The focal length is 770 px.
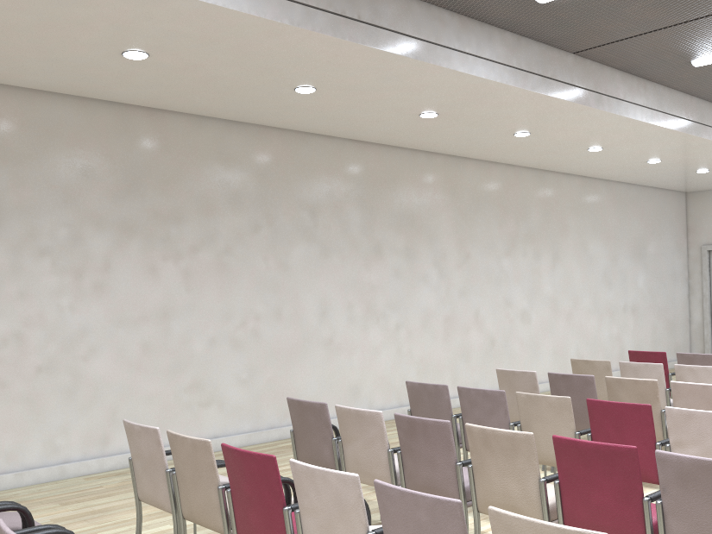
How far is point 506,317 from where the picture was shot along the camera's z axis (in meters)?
11.5

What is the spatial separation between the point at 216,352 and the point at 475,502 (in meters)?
4.36

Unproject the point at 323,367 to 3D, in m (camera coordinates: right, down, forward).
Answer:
(-0.39, 1.18, 9.02)

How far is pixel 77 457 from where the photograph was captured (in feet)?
23.0

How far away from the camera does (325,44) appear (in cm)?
580

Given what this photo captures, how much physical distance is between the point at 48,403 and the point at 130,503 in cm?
144

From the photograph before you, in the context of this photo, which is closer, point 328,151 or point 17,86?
point 17,86

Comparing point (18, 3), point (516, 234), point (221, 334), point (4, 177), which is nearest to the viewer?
point (18, 3)

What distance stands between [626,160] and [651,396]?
6229mm

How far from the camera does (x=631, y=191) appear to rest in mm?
14149

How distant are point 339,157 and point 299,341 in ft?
7.53

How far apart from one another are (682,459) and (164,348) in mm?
5459

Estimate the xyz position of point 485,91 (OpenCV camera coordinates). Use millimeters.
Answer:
(1223, -1663, 7267)

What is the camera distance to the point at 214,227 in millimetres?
8094

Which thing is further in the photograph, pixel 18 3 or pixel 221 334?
pixel 221 334

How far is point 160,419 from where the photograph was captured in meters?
7.58

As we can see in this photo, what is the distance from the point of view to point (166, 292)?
25.2 feet

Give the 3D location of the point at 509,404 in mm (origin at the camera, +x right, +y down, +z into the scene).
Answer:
(1419, 1268, 7053)

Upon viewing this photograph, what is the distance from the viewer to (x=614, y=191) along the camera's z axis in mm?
13723

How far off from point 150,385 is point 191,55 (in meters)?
3.29

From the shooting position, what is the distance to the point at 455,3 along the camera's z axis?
637cm

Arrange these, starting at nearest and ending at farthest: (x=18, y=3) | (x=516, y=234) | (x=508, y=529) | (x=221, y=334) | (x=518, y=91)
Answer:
(x=508, y=529) < (x=18, y=3) < (x=518, y=91) < (x=221, y=334) < (x=516, y=234)

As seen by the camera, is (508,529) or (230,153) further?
(230,153)
